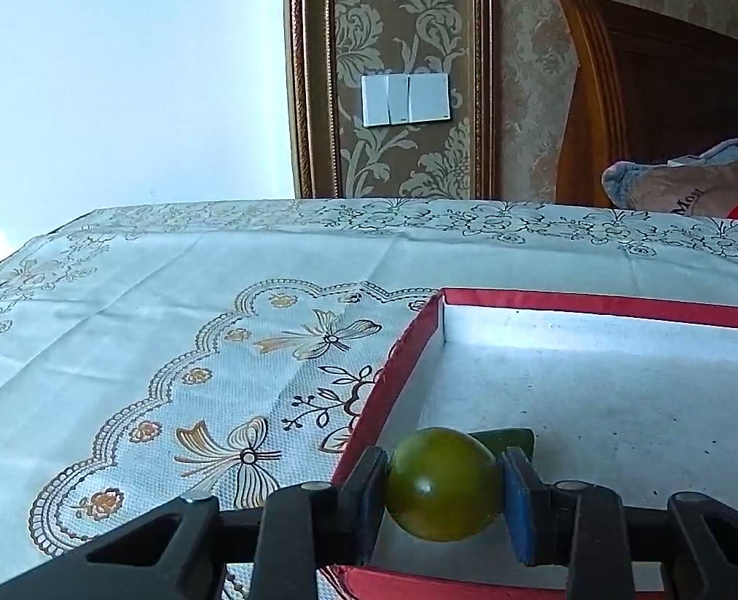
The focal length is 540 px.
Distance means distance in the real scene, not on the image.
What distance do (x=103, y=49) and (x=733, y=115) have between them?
5.461 feet

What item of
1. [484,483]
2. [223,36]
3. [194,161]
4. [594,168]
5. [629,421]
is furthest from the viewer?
[594,168]

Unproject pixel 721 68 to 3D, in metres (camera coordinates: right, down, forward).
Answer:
(1.033, -0.725, 1.290)

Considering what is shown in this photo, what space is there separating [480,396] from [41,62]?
841 mm

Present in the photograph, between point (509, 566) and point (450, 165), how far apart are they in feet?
3.024

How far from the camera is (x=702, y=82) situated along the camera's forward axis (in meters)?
1.244

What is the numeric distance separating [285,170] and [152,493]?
0.728 m

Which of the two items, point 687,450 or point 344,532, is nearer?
point 344,532

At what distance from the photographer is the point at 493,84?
0.994 meters

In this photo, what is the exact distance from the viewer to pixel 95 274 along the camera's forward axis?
1.573 ft

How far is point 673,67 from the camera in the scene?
117.3cm

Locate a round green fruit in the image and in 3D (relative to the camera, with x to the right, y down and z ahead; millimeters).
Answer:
[442, 484], at (17, 45, 129)

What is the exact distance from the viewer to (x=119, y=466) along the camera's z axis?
23.7 cm

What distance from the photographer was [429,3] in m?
0.876

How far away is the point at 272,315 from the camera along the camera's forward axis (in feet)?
1.238

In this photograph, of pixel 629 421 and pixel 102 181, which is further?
pixel 102 181

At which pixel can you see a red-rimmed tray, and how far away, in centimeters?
(668, 308), 27.6 centimeters

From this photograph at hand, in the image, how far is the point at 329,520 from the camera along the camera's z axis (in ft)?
0.330

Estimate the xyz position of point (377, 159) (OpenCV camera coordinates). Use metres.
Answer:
(0.012, -0.247, 0.941)
